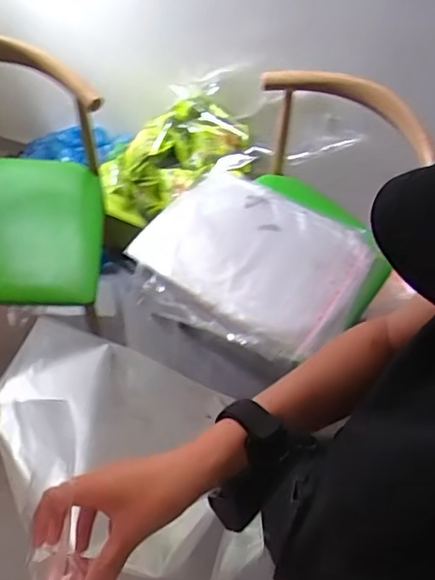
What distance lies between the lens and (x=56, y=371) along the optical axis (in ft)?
2.061

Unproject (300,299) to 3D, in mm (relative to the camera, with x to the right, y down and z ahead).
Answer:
(172, 20, 1138)

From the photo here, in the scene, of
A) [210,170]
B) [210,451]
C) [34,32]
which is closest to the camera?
[210,451]

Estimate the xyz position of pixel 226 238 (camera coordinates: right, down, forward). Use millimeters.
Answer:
(20, -114, 1229)

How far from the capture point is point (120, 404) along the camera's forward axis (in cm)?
63.8

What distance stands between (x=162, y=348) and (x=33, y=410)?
97.5 centimetres

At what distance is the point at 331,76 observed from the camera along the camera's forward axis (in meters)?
1.102

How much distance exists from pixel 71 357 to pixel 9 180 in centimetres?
79.4

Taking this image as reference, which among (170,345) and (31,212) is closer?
(31,212)

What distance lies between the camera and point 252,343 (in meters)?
1.109

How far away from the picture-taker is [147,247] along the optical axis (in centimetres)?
123.0

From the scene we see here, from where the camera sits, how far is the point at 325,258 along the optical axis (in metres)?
1.206

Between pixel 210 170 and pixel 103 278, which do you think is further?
pixel 103 278

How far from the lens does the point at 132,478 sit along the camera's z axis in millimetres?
377

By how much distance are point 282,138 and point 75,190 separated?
52.3 cm

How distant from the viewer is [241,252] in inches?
47.56

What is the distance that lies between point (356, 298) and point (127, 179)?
665mm

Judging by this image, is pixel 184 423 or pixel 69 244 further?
pixel 69 244

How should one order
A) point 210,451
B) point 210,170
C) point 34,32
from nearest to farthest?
point 210,451, point 210,170, point 34,32

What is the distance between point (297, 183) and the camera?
4.506 ft

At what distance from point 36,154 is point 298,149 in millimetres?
808

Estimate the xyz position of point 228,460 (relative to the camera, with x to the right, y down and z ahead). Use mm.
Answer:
(7, 117, 376)

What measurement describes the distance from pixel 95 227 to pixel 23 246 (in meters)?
0.192
